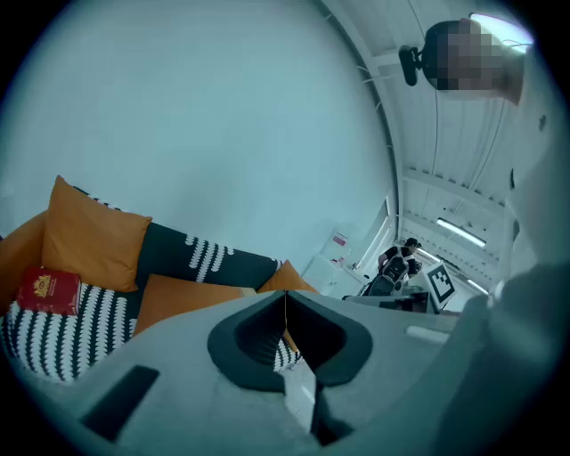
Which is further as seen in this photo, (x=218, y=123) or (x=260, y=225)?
(x=260, y=225)

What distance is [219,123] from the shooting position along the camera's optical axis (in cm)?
56.2

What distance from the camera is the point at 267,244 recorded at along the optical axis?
41.37 inches

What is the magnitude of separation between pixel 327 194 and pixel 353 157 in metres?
0.566

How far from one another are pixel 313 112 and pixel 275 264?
50.20 inches

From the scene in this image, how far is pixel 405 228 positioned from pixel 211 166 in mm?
6265

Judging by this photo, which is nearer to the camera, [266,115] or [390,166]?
[266,115]

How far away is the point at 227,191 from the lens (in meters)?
0.732

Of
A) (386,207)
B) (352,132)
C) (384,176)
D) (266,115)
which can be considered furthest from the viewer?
(386,207)

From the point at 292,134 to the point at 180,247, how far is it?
3.262 feet

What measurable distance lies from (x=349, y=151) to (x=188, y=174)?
4.718 ft

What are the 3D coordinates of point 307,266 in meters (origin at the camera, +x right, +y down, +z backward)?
(0.258, 0.479, -1.531)

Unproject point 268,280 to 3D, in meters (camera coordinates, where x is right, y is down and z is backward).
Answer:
(-0.138, 0.434, -1.030)

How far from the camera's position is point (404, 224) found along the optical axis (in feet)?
13.376

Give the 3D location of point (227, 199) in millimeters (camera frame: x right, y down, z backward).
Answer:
(-344, -155, -751)

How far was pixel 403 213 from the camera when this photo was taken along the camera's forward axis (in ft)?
11.111

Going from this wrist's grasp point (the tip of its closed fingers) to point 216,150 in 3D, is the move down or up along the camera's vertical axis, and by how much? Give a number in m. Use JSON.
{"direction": "up", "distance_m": 0.453}

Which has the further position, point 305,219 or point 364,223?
point 364,223

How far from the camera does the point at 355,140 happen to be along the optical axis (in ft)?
4.043

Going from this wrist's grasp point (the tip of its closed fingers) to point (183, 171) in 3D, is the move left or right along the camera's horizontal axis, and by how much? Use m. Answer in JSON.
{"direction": "left", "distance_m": 0.524}

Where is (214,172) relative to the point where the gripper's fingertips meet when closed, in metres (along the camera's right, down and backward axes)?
(-0.395, -0.345, -0.541)

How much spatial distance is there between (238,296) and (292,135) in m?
1.103

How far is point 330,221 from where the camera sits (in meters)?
1.465

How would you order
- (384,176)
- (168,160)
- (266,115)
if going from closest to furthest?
(168,160) < (266,115) < (384,176)

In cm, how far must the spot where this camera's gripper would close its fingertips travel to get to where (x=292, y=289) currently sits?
83.2

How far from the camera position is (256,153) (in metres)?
0.751

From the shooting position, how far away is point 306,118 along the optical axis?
2.742 ft
